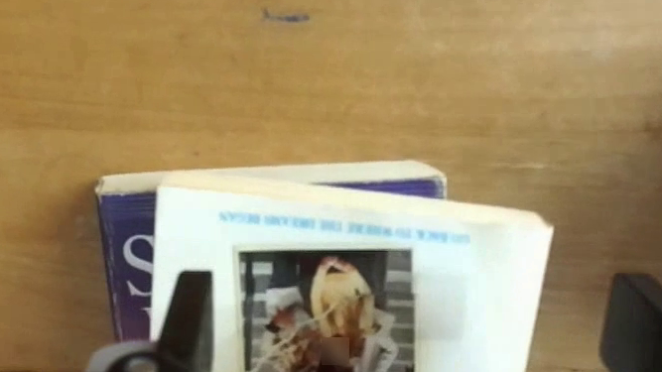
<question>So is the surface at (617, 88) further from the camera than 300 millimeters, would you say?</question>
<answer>no</answer>
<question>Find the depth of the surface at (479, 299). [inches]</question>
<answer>Somewhere near 7.8 inches.</answer>
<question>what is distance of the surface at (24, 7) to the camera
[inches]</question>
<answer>It's roughly 9.1 inches from the lens.</answer>
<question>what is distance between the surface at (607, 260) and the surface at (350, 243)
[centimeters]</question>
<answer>Just about 9.8 centimeters.</answer>
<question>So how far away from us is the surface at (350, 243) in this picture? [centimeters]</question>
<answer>The depth is 19.7 centimeters.</answer>
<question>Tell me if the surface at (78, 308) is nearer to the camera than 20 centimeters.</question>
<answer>no</answer>
